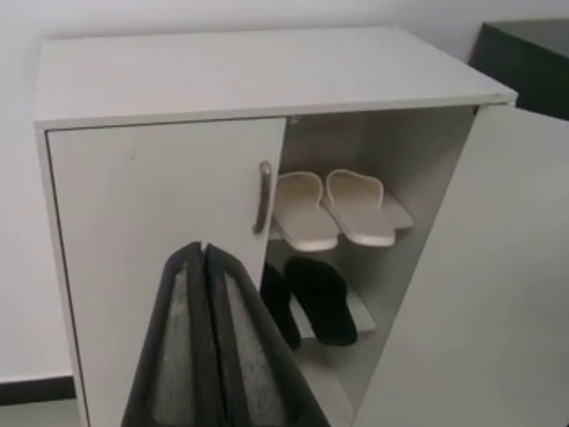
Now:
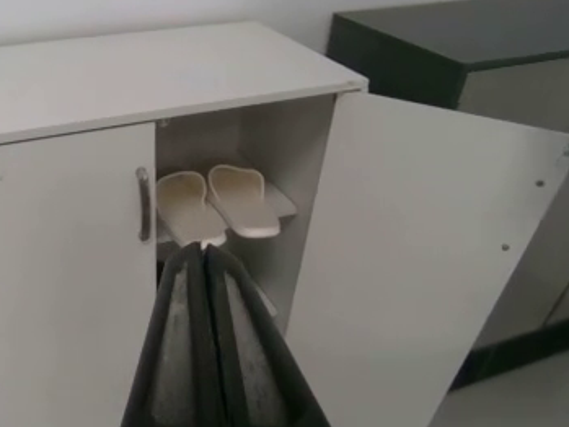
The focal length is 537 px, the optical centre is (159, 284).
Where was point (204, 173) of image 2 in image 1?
[323, 176]
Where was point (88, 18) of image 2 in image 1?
[228, 14]
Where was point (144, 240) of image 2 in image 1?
[257, 234]
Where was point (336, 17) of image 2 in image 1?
[486, 27]
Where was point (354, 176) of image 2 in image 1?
[485, 194]
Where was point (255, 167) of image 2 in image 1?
[375, 175]
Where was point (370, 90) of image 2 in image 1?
[518, 104]
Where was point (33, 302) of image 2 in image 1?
[142, 279]
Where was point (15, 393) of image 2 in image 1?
[111, 364]
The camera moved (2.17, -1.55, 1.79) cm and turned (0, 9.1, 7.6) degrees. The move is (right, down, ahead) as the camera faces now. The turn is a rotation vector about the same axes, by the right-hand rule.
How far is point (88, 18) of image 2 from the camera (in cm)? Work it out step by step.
Match in image 1: (228, 14)
Lens distortion: small
With the camera's turn undone = (228, 14) rotated by (0, -9.1, -7.6) degrees = (106, 14)
Parallax in x = 106 − 88 = 18 px
Pixels from centre = 106 − 159 = -53 px
Depth = (focal length × move right − pixels from centre × move ahead) ÷ parallax = (537 × 2.17 − (-53) × 1.79) ÷ 18 = (1165.29 − (-94.87)) ÷ 18 = 1260.16 ÷ 18 = 70.0 cm
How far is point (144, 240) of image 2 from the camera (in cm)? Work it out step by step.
Match in image 1: (257, 234)
Lens distortion: small
With the camera's turn undone = (257, 234) rotated by (0, -9.1, -7.6) degrees = (164, 228)
Parallax in x = 164 − 144 = 20 px
Pixels from centre = 164 − 159 = 5 px
Depth = (focal length × move right − pixels from centre × move ahead) ÷ parallax = (537 × 2.17 − 5 × 1.79) ÷ 20 = (1165.29 − 8.95) ÷ 20 = 1156.34 ÷ 20 = 57.8 cm
